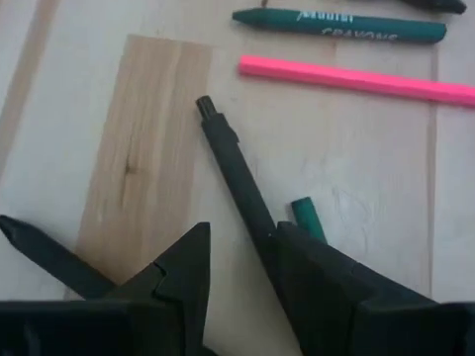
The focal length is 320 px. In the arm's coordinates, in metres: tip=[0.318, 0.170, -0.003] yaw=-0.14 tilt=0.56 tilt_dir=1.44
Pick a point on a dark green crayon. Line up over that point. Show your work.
Dark green crayon: at (338, 26)
Where the gripper would land: (241, 236)
Offset right in the picture ≈ 0.042 m
Offset up in the picture ≈ 0.087 m
Picture right, in the arm's axes = (cos(yaw), sin(yaw)) = (cos(-0.14), sin(-0.14)) = (0.990, -0.140)
Picture up, in the arm's axes = (-sin(yaw), cos(yaw)) = (0.140, 0.990)
Move = offset right × picture right + offset up × picture up = 0.042 × (0.990, -0.140) + 0.087 × (0.140, 0.990) = (0.054, 0.080) m
Goal = tip + move = (0.318, 0.170) + (0.054, 0.080) = (0.372, 0.250) m
Length of the move = √(0.054² + 0.080²) = 0.097 m
Already lined up (within 0.02 m)? 0.097 ≥ 0.02, so no
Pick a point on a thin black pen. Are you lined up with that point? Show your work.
Thin black pen: at (237, 193)
Where the gripper would land: (241, 236)
Offset right in the picture ≈ -0.001 m
Offset up in the picture ≈ 0.016 m
Picture right, in the arm's axes = (cos(yaw), sin(yaw)) = (cos(-0.14), sin(-0.14)) = (0.990, -0.140)
Picture up, in the arm's axes = (-sin(yaw), cos(yaw)) = (0.140, 0.990)
Move = offset right × picture right + offset up × picture up = -0.001 × (0.990, -0.140) + 0.016 × (0.140, 0.990) = (0.001, 0.016) m
Goal = tip + move = (0.318, 0.170) + (0.001, 0.016) = (0.319, 0.186) m
Length of the move = √(0.001² + 0.016²) = 0.016 m
Lined up (within 0.02 m)? 0.016 < 0.02, so yes
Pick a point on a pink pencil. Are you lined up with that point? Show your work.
Pink pencil: at (387, 83)
Where the gripper would land: (241, 236)
Offset right in the picture ≈ 0.060 m
Offset up in the picture ≈ 0.061 m
Picture right, in the arm's axes = (cos(yaw), sin(yaw)) = (cos(-0.14), sin(-0.14)) = (0.990, -0.140)
Picture up, in the arm's axes = (-sin(yaw), cos(yaw)) = (0.140, 0.990)
Move = offset right × picture right + offset up × picture up = 0.060 × (0.990, -0.140) + 0.061 × (0.140, 0.990) = (0.068, 0.052) m
Goal = tip + move = (0.318, 0.170) + (0.068, 0.052) = (0.386, 0.222) m
Length of the move = √(0.068² + 0.052²) = 0.086 m
Lined up (within 0.02 m)? 0.086 ≥ 0.02, so no
